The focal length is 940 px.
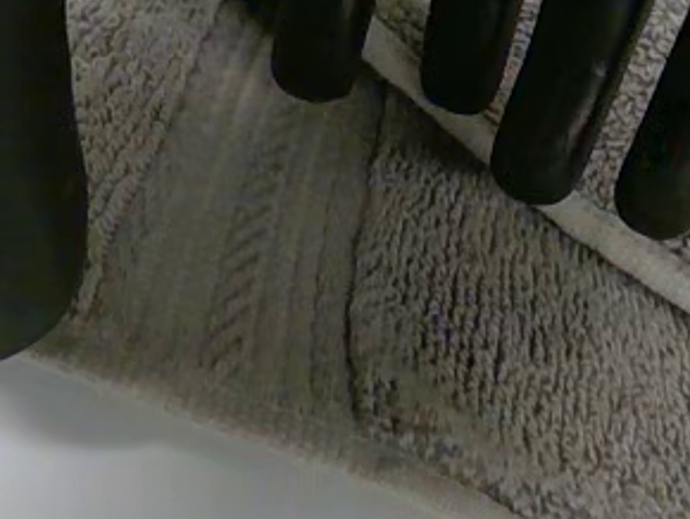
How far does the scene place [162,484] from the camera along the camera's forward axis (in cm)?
14.1

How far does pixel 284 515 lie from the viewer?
0.143 metres

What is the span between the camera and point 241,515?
142mm

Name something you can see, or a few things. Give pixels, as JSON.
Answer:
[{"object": "woven band", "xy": [270, 191]}]

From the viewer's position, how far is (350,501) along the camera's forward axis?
14.7 cm
